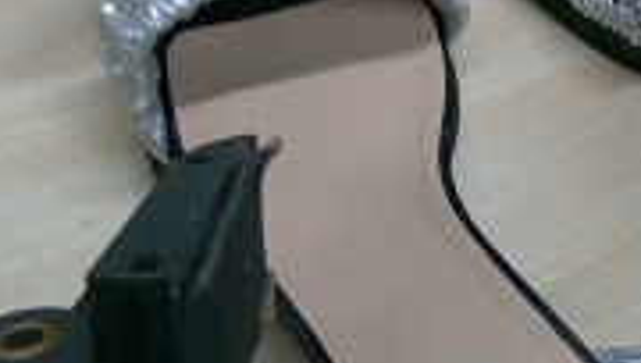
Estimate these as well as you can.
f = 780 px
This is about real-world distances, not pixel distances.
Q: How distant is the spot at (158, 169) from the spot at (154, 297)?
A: 0.13 m
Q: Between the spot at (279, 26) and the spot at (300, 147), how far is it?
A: 0.04 m
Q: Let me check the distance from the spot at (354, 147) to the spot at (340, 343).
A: 0.06 m
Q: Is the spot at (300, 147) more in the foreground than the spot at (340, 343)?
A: no
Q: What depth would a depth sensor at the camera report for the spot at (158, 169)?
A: 0.20 m
